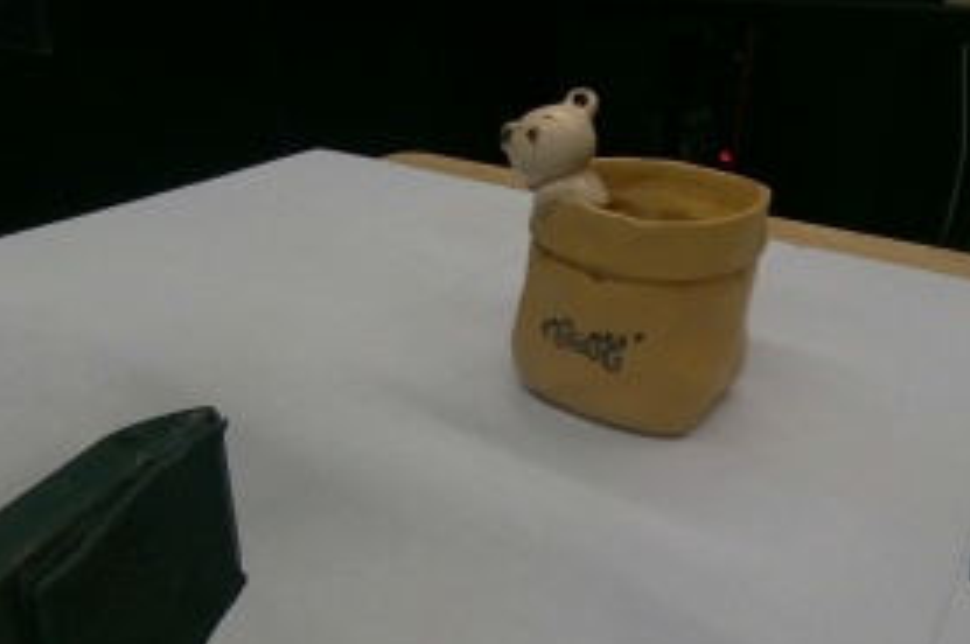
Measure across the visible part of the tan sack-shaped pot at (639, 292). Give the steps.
Real span ≈ 9.8 cm
Edges: (590, 417), (639, 159)
Span in the image = √((639 - 590)² + (417 - 159)²) = 263 px
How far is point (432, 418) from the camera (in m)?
0.27
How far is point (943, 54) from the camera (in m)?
1.42
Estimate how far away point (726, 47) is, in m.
1.86
